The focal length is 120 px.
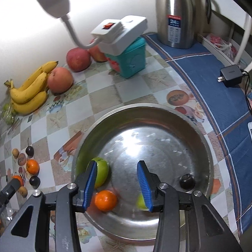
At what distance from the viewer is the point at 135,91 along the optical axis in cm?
25.3

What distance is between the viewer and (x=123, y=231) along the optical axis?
0.14 meters

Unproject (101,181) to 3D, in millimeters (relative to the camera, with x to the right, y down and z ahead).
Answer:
(-38, 89, 174)

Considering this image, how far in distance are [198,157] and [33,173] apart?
34.8cm

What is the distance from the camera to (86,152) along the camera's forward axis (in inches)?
7.78

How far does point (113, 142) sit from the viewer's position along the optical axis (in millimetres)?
218

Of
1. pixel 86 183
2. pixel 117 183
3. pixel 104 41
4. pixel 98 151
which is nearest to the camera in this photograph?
pixel 86 183

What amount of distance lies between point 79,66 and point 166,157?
315 mm

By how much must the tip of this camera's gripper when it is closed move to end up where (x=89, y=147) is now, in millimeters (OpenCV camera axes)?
(-55, -5, 75)

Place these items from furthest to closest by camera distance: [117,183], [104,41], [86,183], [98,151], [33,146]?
1. [33,146]
2. [98,151]
3. [117,183]
4. [104,41]
5. [86,183]

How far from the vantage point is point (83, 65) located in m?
0.29

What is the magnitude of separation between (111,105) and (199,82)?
225 millimetres

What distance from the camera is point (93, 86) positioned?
0.28 metres

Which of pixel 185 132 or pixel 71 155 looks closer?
pixel 185 132

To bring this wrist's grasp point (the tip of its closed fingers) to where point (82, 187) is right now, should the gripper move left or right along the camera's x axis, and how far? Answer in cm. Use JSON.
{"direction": "left", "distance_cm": 2.1}

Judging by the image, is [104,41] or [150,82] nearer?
[104,41]

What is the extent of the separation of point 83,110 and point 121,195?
0.19 m

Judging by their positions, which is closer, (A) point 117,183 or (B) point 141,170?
(B) point 141,170

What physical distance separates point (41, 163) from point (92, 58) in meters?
0.34

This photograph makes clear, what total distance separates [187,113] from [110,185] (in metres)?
0.20

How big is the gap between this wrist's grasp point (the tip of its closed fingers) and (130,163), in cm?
8.0

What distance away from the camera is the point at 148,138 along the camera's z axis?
0.21 metres

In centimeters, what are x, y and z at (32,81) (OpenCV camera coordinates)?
(-28.2, -14.5, 26.3)

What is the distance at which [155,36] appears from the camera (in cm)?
34.0

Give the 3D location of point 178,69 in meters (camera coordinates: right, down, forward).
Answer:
(0.137, -0.146, 0.262)

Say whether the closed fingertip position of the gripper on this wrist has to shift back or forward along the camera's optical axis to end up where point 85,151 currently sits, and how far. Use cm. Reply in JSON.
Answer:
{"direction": "forward", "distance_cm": 6.9}

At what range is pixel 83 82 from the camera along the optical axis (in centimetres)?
29.1
